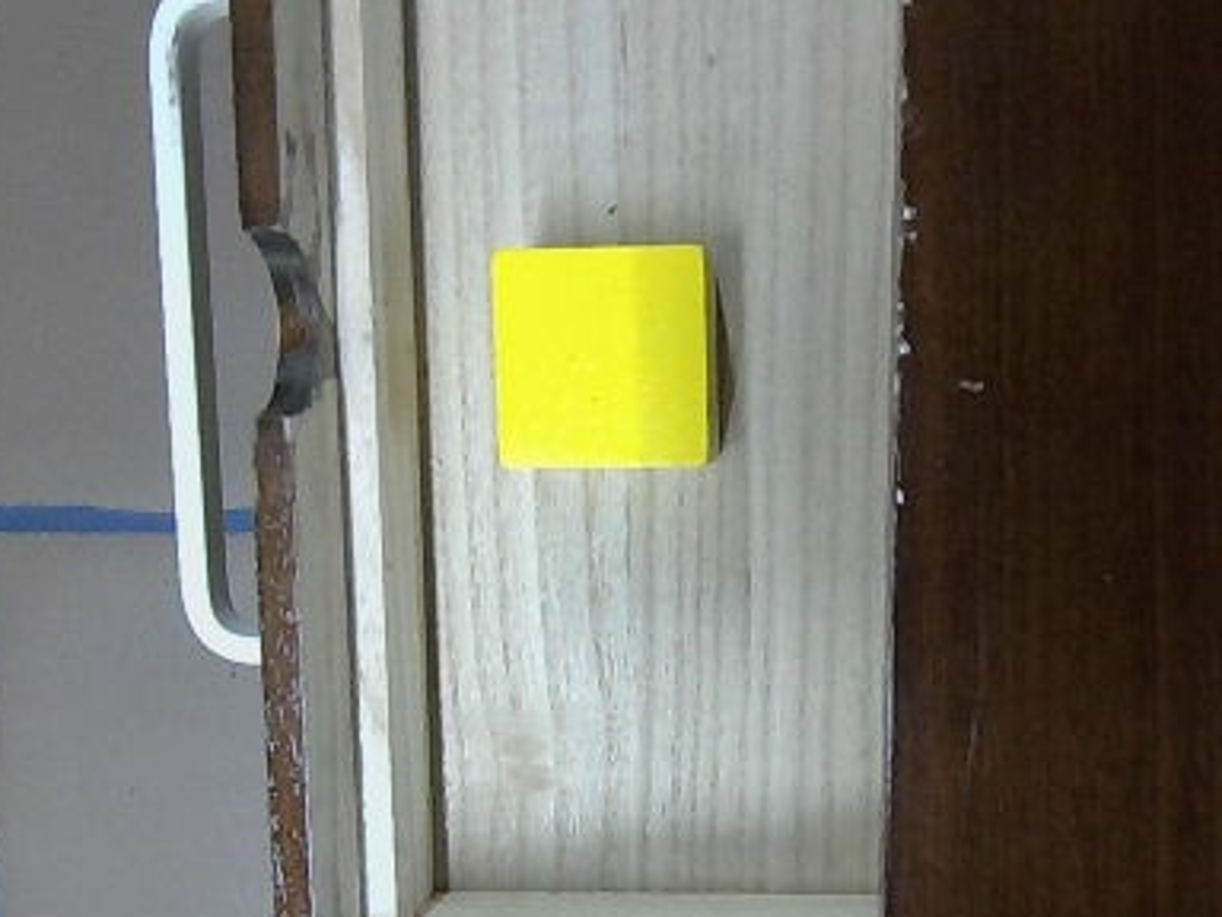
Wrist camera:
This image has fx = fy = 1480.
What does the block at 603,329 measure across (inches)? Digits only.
2.0
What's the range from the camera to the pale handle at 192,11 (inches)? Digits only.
13.7
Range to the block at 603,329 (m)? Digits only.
0.336
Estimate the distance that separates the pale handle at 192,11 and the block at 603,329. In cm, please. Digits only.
12.5
